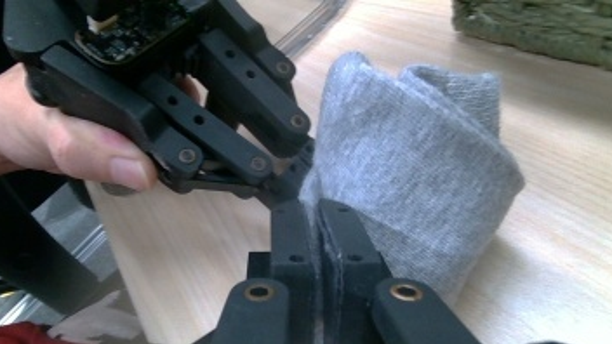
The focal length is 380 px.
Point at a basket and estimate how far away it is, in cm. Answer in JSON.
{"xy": [581, 30], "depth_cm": 13.2}
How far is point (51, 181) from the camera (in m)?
1.410
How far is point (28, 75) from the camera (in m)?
0.115
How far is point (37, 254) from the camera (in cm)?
41.2
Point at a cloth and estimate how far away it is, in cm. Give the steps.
Position in the image: (416, 164)
Endpoints: (315, 153), (511, 198)
Size in pixels = √((511 - 315)² + (198 - 153)²) = 201 px
True size ≈ 4.7 cm
Distance from the camera = focal length × true size / size in pixels = 380 × 4.7 / 201 = 8.9 cm
